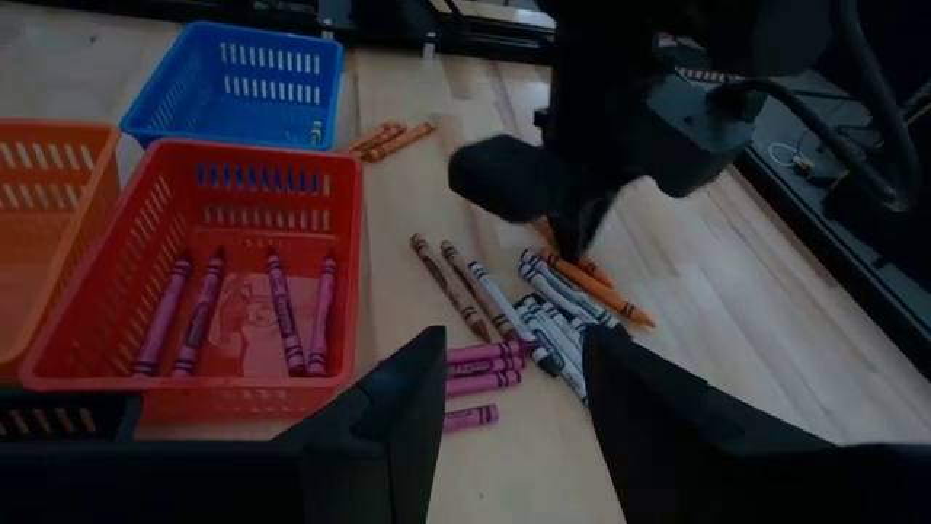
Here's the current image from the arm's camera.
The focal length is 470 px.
how far is the hand from the red tray seen at (x=88, y=342) at the finger tips
Tell me briefly.

Looks like 0.188 m.

How much farther forward along the gripper's axis is the blue tray seen at (x=233, y=73) than the fingertips? Tell me briefly.

Something like 0.309 m.

alignment move for the blue tray seen at (x=233, y=73)? Answer in a sentence.

Slide 0.202 m left and 0.067 m up.

